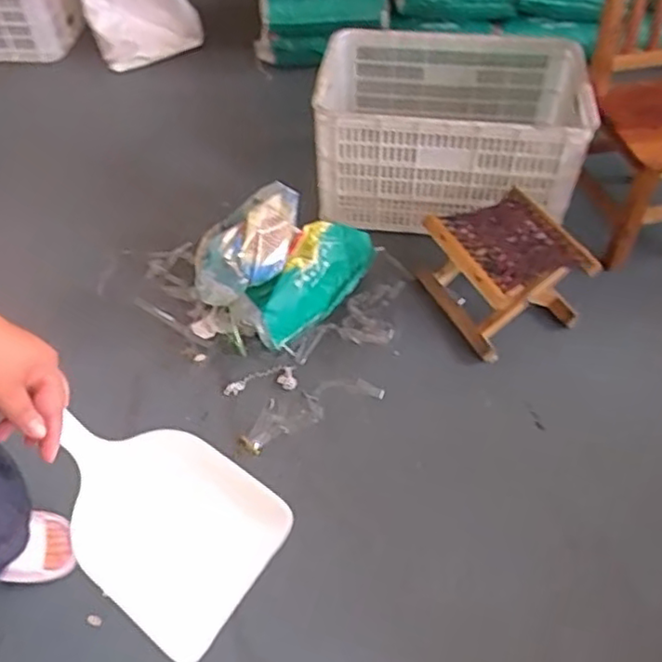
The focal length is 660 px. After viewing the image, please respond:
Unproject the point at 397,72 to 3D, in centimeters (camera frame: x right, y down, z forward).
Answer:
(18.6, -72.3, 183.6)

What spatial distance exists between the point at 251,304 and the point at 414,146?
0.53m

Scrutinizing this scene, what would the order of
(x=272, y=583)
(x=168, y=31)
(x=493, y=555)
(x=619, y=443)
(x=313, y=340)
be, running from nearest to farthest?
(x=272, y=583), (x=493, y=555), (x=619, y=443), (x=313, y=340), (x=168, y=31)

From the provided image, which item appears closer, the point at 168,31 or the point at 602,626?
the point at 602,626

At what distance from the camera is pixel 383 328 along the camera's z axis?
1.46 m

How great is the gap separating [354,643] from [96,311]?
98.7cm

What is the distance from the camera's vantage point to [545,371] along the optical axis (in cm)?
138.8

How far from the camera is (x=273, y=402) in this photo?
133.3 centimetres

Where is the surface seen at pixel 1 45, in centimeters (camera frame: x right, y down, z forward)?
(-122.0, -105.8, 242.4)

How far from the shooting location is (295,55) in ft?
7.48

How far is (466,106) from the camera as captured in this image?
73.01 inches

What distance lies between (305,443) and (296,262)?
381 millimetres

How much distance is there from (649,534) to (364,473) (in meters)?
0.51

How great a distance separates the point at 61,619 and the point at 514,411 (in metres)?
0.89

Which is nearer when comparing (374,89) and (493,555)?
(493,555)

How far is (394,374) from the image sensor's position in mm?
1386

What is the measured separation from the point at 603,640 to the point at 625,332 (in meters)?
0.68

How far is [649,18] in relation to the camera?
6.002ft

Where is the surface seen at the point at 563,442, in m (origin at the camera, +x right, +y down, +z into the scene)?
(0.450, 0.215, 1.266)

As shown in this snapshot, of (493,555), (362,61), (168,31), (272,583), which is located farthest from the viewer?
(168,31)

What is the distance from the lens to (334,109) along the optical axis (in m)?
1.52

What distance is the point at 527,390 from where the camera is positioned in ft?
4.42

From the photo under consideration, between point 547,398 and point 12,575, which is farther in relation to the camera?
point 547,398
